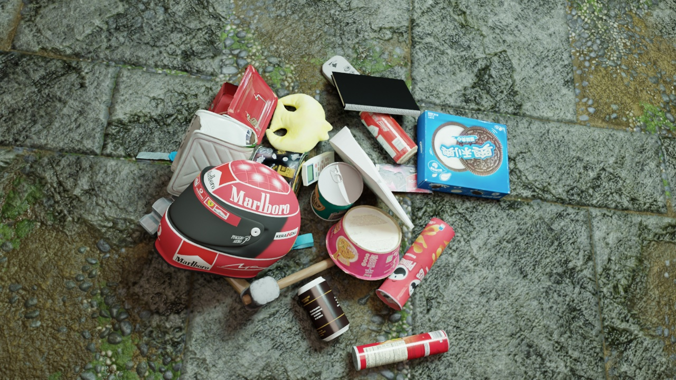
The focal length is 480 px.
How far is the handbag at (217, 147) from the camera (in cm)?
105.6
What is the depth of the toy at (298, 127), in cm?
119.9
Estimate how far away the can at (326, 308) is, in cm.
107.5
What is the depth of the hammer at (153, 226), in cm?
108.2
